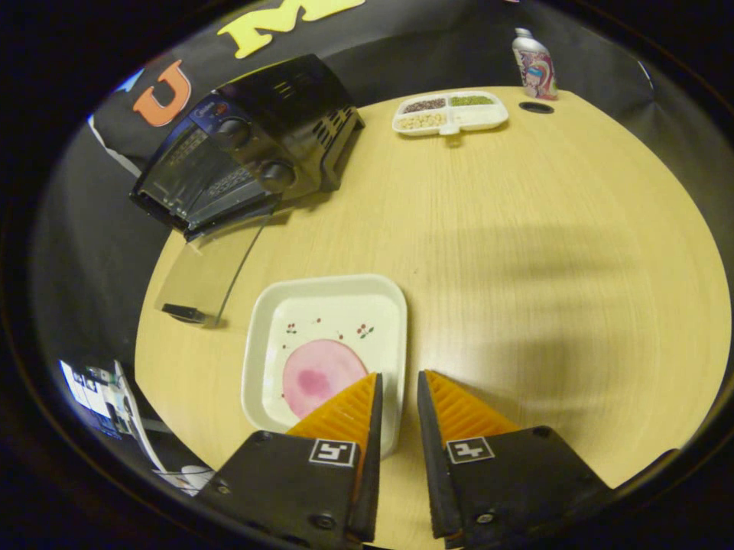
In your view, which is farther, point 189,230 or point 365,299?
point 189,230

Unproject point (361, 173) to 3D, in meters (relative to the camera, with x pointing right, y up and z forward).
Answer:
(-0.009, 0.135, 0.263)

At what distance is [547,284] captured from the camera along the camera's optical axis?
127 millimetres

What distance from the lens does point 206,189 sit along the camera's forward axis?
1.266 ft

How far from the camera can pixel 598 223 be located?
0.12m

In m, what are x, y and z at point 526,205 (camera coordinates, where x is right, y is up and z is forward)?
(0.125, 0.065, 0.157)

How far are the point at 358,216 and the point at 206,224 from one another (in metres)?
0.30

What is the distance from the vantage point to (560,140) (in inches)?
6.56

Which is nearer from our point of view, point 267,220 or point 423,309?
point 423,309

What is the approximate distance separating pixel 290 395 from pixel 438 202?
219 mm

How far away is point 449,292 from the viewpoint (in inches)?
6.13

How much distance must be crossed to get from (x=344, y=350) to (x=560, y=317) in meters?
0.15

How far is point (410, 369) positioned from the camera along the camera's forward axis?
0.14 meters

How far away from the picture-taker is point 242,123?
0.486ft

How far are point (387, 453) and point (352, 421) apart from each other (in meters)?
0.06

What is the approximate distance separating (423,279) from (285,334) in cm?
12.7

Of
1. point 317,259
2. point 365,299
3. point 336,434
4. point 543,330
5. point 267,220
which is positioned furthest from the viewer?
point 267,220

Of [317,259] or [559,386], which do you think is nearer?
[559,386]

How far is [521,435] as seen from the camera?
54 millimetres

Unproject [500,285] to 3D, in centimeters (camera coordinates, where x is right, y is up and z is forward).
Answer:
(8.7, -0.7, 14.2)

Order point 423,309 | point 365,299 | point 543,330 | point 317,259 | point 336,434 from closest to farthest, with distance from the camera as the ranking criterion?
point 336,434
point 543,330
point 423,309
point 365,299
point 317,259

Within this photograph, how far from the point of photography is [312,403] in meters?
0.15

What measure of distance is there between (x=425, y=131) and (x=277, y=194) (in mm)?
197
